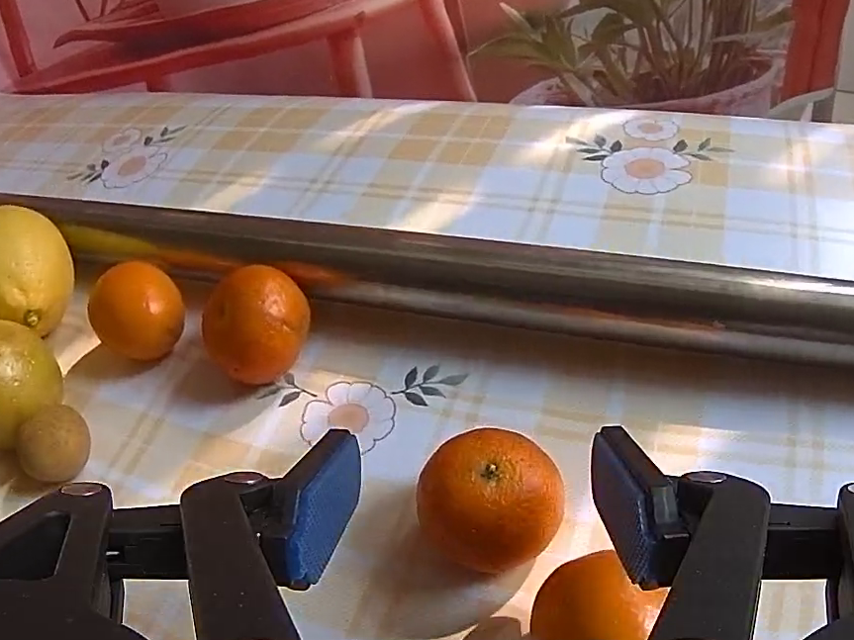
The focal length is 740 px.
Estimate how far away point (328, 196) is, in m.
0.324
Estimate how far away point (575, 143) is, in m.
0.333
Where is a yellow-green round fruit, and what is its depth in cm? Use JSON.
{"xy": [12, 268], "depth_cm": 24.6}
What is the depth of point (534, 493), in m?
0.174
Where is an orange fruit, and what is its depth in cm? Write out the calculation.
Position in the image: (490, 496)
Edges: (428, 458), (550, 539)
Span in pixels = √((550 − 428)² + (539 − 458)²) = 146 px
Physical span ≈ 3.7 cm
Distance from the camera = focal length × physical span ÷ span in pixels = 740 × 3.7 ÷ 146 = 18.8 cm
